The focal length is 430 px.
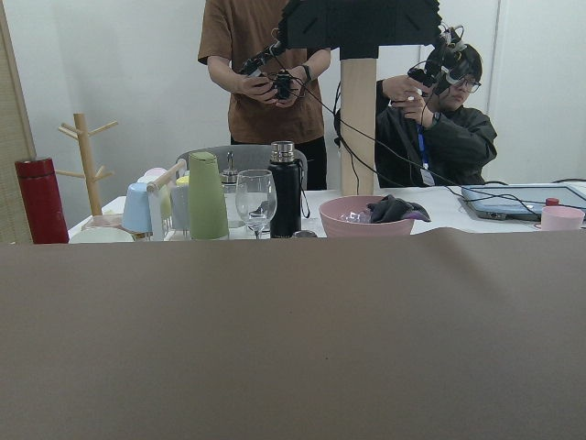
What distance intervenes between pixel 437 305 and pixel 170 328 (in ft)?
0.989

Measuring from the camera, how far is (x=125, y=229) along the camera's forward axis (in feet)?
2.891

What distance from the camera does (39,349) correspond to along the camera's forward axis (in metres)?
0.435

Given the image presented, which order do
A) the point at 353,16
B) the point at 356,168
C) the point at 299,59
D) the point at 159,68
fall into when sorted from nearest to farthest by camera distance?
the point at 353,16
the point at 356,168
the point at 299,59
the point at 159,68

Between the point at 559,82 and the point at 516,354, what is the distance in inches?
106.06

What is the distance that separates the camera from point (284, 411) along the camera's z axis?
34.6 cm

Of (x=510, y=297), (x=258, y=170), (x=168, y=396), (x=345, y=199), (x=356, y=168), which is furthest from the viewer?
(x=356, y=168)

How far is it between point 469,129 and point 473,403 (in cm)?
140.9

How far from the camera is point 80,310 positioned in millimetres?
508

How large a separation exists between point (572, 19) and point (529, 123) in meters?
0.601

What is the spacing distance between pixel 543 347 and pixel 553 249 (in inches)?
10.52

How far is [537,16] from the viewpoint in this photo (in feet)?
7.866

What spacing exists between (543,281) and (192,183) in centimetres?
54.8

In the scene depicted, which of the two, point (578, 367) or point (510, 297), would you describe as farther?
point (510, 297)

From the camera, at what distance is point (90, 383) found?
38.5 cm

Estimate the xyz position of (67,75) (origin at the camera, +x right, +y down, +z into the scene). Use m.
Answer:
(-1.286, -0.834, 2.414)

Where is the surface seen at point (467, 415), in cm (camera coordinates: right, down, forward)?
(13.7, 15.2, 33.5)

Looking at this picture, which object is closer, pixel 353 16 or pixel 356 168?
pixel 353 16

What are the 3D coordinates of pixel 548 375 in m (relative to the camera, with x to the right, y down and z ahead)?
(0.226, 0.135, 0.374)

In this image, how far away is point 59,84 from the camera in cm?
242.5

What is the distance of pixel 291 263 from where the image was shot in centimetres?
61.0

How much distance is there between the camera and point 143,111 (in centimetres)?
251.0
